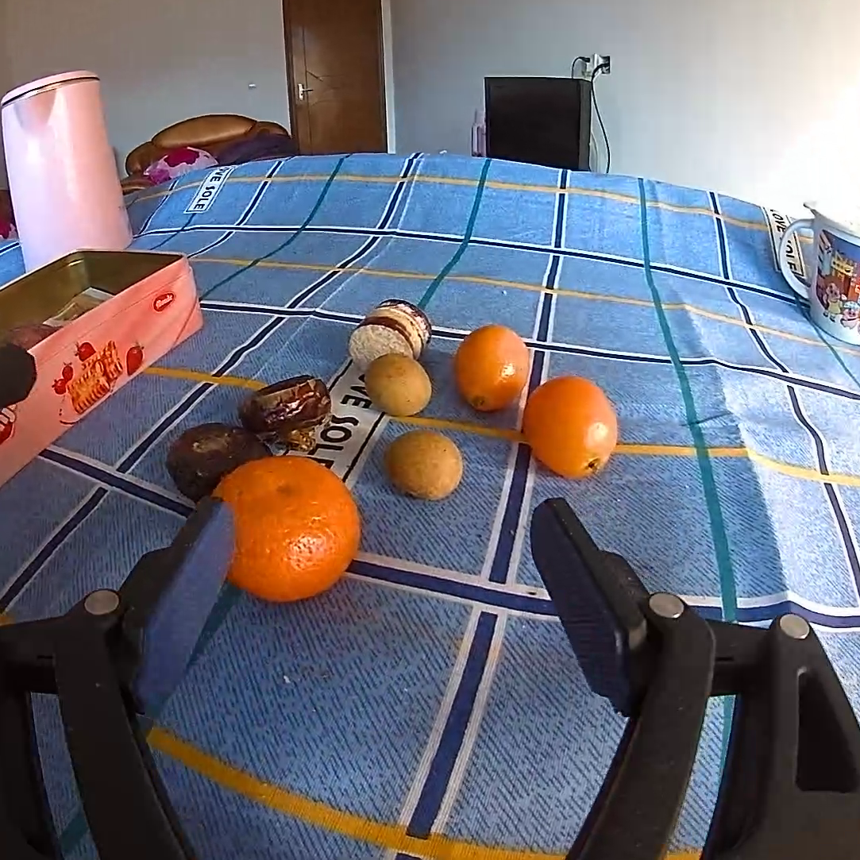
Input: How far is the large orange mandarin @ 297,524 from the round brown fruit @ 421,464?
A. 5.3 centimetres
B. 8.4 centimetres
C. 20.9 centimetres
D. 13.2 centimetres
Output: A
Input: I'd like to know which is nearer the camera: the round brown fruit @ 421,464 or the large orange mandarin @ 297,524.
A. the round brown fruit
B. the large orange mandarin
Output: B
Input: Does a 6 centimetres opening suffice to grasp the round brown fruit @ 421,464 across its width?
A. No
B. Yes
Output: B
